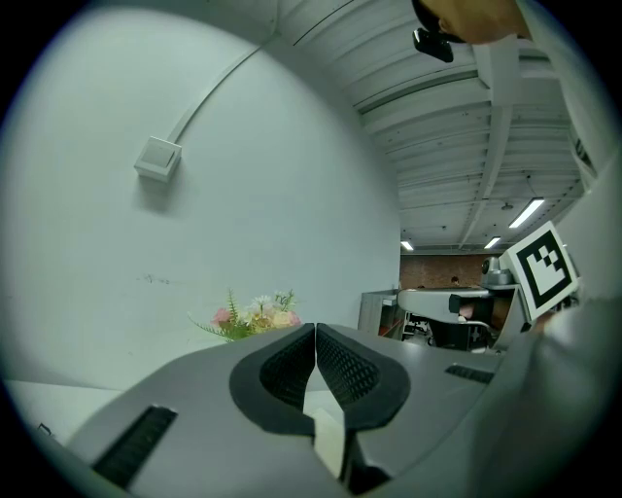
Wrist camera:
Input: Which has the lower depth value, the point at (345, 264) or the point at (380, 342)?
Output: the point at (380, 342)
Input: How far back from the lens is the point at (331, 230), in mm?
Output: about 660 mm
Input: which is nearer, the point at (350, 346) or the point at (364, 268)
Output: the point at (350, 346)
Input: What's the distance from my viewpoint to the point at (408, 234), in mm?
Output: about 3398 mm
